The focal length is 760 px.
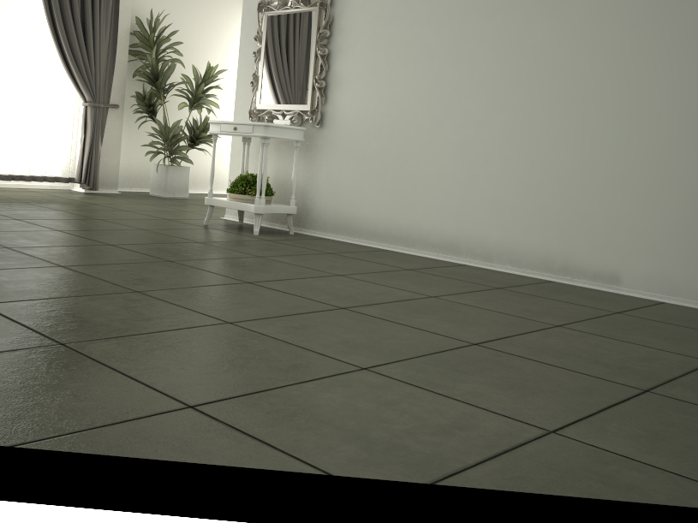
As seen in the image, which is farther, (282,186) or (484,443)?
(282,186)

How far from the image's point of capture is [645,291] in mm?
4106

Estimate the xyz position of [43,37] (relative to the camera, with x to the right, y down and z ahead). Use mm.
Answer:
(-3049, -2225, 7248)

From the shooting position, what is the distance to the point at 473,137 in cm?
475

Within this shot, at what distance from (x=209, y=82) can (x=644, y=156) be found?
5599 mm

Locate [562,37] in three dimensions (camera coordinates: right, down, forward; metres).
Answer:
(1.24, -1.30, 4.32)

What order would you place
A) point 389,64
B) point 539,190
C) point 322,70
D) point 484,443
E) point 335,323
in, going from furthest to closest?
point 322,70, point 389,64, point 539,190, point 335,323, point 484,443

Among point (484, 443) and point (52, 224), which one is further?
point (52, 224)

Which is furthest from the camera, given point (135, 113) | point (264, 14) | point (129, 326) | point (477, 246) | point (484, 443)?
point (135, 113)

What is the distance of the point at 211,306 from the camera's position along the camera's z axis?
287 cm

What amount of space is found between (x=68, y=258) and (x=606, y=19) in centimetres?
314

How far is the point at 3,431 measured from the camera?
1.53 m

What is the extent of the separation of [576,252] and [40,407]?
10.9ft

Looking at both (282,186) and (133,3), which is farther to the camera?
(133,3)

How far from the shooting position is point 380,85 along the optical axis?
5226mm

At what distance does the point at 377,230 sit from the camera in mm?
5308

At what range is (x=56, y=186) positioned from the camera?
7.99m

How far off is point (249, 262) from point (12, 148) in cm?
432

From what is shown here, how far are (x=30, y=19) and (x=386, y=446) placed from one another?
6.97 m

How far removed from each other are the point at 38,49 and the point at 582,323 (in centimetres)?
619

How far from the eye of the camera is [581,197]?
169 inches

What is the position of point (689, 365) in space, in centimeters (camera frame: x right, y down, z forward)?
(115, 35, 266)

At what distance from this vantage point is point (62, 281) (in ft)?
10.1
